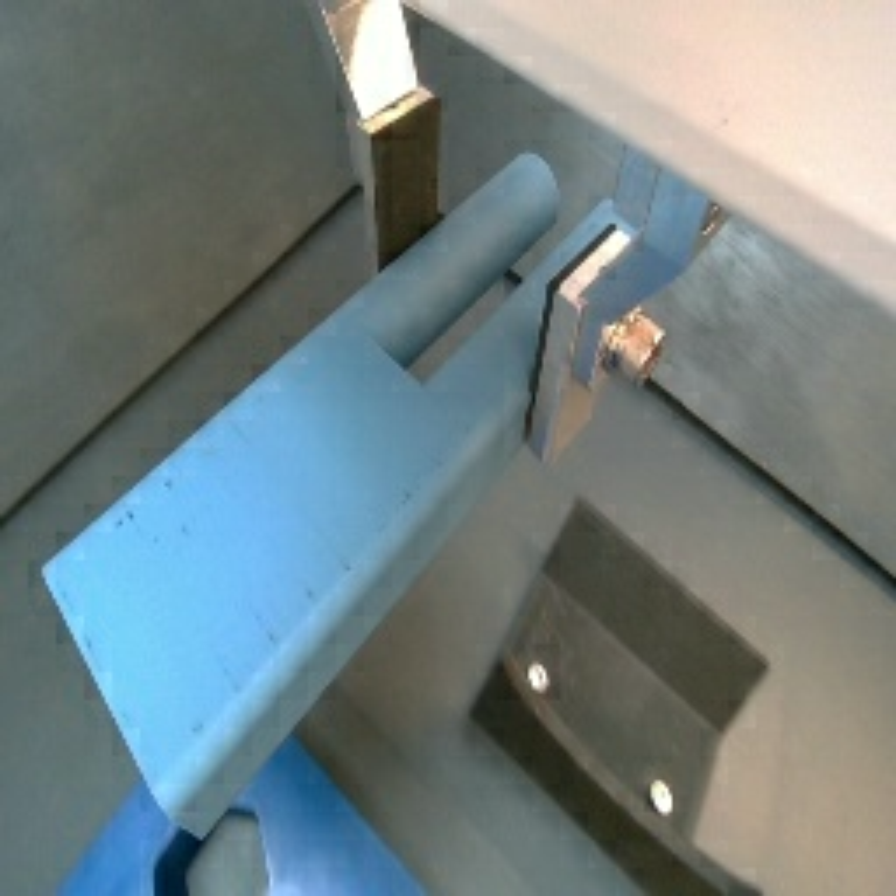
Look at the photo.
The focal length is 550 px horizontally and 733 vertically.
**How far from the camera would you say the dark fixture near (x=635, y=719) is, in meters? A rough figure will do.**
It's 0.30 metres away.

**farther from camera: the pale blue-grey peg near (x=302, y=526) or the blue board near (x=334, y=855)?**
The blue board is the farther one.

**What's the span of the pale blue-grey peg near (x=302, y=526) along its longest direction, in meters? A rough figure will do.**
I make the pale blue-grey peg near (x=302, y=526) about 0.16 metres.

